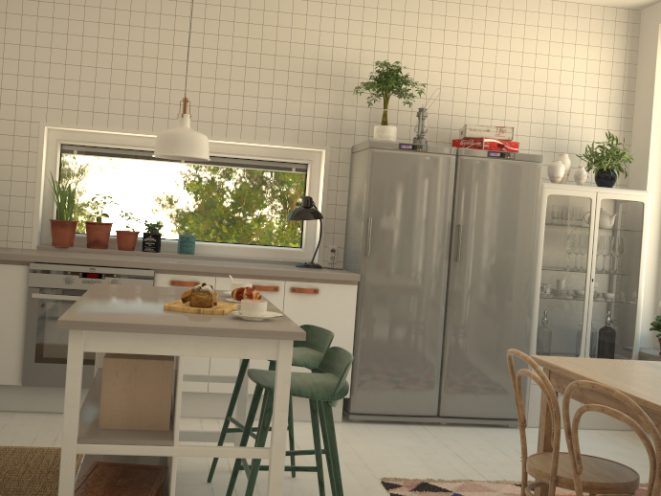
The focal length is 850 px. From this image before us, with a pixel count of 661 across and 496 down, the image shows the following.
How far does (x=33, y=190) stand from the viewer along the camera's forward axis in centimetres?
536

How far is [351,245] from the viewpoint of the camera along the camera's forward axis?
554cm

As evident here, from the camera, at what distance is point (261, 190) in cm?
582

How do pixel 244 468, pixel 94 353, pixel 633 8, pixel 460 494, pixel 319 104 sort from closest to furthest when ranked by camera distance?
pixel 244 468 → pixel 460 494 → pixel 94 353 → pixel 319 104 → pixel 633 8

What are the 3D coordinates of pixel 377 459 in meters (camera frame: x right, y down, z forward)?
(0.25, 1.12, 4.53)

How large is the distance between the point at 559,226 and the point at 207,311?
10.4 ft

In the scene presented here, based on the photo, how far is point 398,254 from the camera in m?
5.29

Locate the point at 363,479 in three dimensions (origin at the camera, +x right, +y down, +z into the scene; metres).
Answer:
(0.16, 1.12, 4.15)

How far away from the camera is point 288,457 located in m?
4.43

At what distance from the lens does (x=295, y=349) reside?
151 inches

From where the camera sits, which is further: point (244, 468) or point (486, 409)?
point (486, 409)

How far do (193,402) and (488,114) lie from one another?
279cm

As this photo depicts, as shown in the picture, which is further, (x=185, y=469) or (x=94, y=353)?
(x=94, y=353)

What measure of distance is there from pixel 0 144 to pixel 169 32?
1300 millimetres

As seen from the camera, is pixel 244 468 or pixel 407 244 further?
pixel 407 244

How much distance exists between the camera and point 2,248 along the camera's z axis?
520cm

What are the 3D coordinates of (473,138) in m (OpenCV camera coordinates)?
(0.92, -0.71, 5.50)

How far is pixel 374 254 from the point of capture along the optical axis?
5270mm

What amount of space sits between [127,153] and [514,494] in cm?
326

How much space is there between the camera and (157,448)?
9.05ft

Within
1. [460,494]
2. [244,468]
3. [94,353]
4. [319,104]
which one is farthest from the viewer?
[319,104]

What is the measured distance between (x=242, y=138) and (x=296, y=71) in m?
0.58

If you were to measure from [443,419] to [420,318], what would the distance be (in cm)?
67
